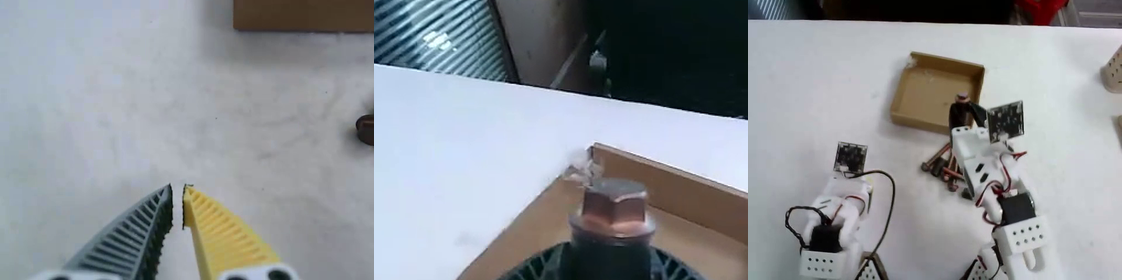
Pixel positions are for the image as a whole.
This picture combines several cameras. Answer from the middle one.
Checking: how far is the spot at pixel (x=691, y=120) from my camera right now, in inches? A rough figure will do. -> 18 inches from the camera.
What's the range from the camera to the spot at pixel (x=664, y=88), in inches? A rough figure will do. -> Depth: 27 inches.
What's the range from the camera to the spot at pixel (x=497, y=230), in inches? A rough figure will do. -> The camera is 15 inches from the spot at pixel (x=497, y=230).
